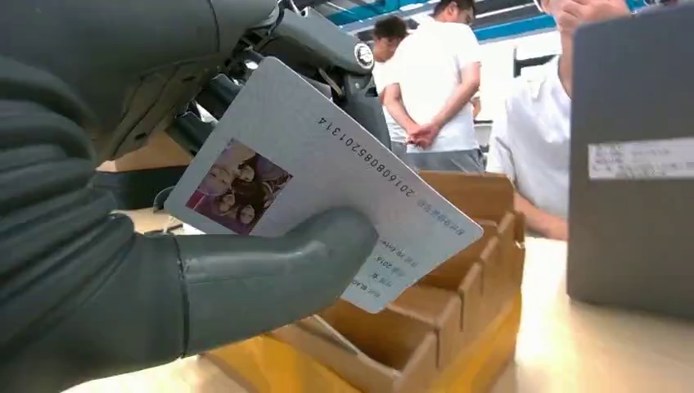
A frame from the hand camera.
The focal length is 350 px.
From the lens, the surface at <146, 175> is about 102 cm away.
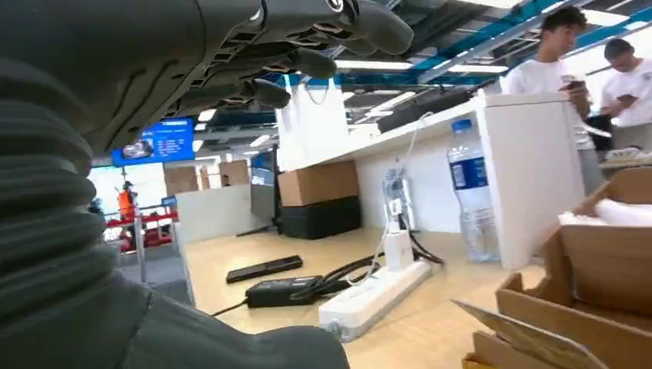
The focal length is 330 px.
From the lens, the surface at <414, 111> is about 69 cm away.
